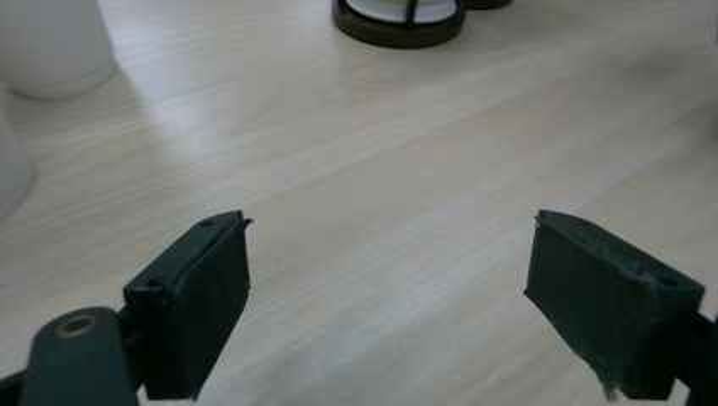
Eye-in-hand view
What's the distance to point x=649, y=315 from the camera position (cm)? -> ~6.0 centimeters
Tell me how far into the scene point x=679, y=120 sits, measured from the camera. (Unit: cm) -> ~22.2 centimeters
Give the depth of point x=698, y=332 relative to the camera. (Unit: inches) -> ~2.3 inches
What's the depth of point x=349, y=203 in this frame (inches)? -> ~6.6 inches
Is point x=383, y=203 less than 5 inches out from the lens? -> no
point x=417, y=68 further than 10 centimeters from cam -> yes
